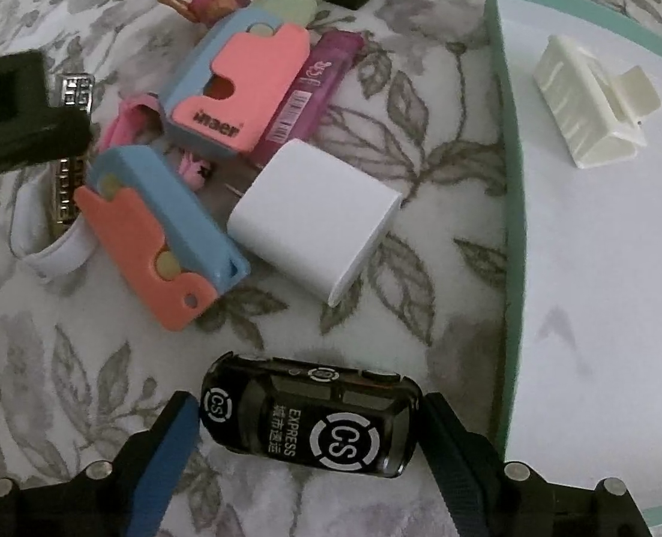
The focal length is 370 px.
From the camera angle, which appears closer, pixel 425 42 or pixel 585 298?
pixel 585 298

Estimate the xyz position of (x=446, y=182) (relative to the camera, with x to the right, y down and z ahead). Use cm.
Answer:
(4.3, -3.3, 13.2)

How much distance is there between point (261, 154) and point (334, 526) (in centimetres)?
13.7

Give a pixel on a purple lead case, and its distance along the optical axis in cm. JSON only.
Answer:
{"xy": [315, 92], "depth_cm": 13.4}

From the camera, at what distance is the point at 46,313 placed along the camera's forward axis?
140 mm

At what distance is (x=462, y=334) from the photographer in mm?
120

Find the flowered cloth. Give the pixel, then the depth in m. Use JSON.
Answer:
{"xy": [358, 536], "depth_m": 0.107}

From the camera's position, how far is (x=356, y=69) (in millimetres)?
146

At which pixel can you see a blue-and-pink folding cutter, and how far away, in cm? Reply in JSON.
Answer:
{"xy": [162, 236], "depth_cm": 10.8}

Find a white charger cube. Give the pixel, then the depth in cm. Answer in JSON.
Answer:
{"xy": [315, 221], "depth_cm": 10.7}

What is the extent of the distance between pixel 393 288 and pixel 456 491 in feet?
0.228

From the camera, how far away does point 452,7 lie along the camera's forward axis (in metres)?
0.150

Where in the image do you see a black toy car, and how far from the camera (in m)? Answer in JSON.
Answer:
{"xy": [311, 422], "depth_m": 0.093}

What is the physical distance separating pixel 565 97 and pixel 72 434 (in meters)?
0.255

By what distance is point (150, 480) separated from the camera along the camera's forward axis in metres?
0.067

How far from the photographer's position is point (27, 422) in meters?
0.129

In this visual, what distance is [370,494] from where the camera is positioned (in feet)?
0.364

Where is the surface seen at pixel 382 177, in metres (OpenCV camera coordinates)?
(0.019, -0.034, 0.135)

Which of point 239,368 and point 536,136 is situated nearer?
point 239,368

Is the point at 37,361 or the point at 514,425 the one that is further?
the point at 37,361

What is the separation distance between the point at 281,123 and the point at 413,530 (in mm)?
158

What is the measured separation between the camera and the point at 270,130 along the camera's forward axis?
13.1 cm
